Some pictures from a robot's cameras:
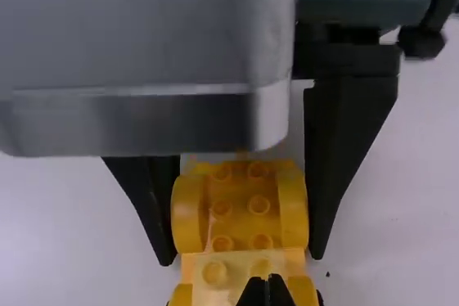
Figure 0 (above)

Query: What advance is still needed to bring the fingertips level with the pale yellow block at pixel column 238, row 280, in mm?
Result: 24 millimetres
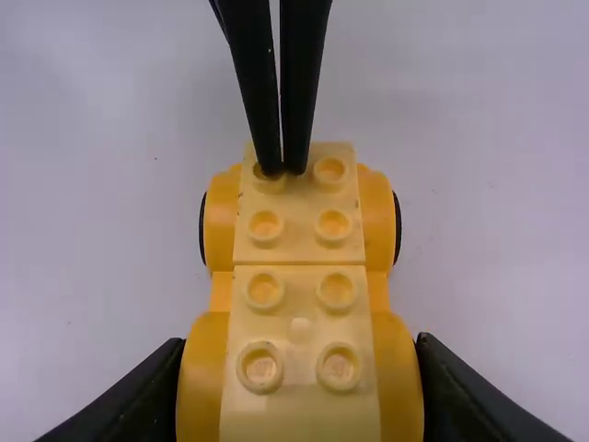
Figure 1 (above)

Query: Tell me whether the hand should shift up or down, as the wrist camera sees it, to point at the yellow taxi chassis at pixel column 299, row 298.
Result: Up
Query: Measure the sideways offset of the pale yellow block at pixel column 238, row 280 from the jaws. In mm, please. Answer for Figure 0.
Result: 10 millimetres to the left
